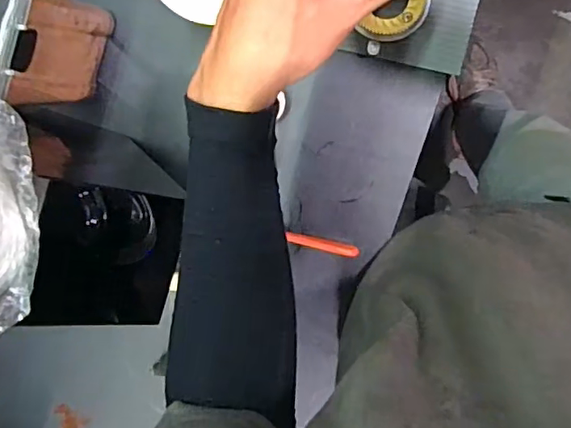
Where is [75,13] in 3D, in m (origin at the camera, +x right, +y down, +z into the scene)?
(-0.209, -0.201, 0.513)

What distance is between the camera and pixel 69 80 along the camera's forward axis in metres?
0.532

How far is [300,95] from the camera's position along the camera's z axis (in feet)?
1.704

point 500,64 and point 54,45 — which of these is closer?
point 54,45

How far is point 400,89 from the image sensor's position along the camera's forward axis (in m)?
0.498

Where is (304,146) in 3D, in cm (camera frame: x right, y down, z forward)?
(1.9, -7.0, 53.3)

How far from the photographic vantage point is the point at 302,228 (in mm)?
549

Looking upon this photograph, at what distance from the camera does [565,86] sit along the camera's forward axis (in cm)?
133.0

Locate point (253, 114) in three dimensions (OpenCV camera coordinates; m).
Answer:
(-0.019, -0.059, 0.303)

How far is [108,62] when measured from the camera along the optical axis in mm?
543

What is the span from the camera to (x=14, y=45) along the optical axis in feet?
1.267

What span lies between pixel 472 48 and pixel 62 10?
3.400 ft

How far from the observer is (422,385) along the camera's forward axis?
1.053 feet

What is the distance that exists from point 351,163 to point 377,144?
0.102 feet

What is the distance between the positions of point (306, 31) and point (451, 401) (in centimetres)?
21.0

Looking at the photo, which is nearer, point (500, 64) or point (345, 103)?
point (345, 103)

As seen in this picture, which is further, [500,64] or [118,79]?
[500,64]

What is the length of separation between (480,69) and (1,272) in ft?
3.853

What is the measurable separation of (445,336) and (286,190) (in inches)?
9.18

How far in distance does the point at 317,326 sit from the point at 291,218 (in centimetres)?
10.8

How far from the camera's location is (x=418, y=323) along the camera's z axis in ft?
1.304
